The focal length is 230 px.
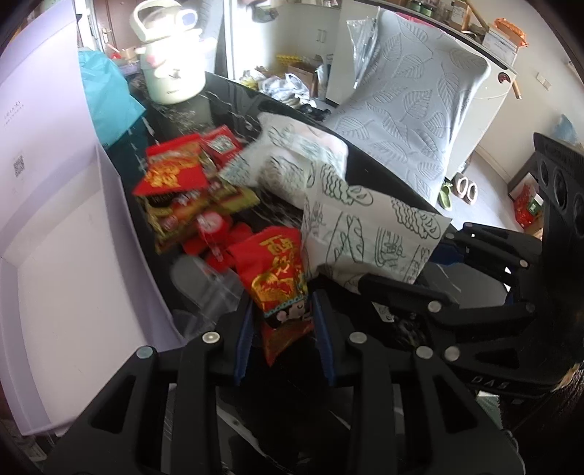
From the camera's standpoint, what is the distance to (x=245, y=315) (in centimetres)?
9.3

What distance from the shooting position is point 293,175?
6.40 inches

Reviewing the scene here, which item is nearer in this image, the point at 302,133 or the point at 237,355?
the point at 237,355

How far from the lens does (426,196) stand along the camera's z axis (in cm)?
58.5

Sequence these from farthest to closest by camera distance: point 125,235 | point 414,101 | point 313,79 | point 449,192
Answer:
point 313,79 → point 449,192 → point 414,101 → point 125,235

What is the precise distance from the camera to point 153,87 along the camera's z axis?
0.795 feet

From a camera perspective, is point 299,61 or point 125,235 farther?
point 299,61

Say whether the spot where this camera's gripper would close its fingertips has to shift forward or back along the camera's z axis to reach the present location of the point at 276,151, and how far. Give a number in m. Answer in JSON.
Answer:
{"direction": "forward", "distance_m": 0.020}

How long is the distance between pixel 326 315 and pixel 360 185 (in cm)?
15.8

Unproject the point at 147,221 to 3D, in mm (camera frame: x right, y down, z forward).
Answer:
(-126, -12, 178)

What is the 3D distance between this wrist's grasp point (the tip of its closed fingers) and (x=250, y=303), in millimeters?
33

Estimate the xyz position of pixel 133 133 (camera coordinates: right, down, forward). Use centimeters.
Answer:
(-22.1, -14.6, 24.8)

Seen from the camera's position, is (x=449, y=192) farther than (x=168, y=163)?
Yes

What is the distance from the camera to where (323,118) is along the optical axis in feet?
4.775

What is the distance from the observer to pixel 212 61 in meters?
0.458

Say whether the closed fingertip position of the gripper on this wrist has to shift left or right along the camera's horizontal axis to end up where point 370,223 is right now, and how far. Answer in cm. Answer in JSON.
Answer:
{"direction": "right", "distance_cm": 4.6}

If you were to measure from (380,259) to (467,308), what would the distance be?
0.056 m

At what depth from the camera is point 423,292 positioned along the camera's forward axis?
0.312 feet

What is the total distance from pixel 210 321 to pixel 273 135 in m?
0.141

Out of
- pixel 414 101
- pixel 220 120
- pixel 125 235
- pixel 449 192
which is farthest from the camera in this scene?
pixel 449 192

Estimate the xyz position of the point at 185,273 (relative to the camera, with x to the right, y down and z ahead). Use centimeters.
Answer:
(-7.6, 3.0, 15.8)

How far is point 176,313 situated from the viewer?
0.465 ft

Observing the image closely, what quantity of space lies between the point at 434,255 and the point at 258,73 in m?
2.155

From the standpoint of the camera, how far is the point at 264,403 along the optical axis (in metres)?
0.116

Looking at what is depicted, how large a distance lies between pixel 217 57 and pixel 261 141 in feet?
7.178

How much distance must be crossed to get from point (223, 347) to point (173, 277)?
0.105 metres

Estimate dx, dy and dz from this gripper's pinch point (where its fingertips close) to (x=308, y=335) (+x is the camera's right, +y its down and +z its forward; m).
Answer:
(0.017, 0.034, 0.010)
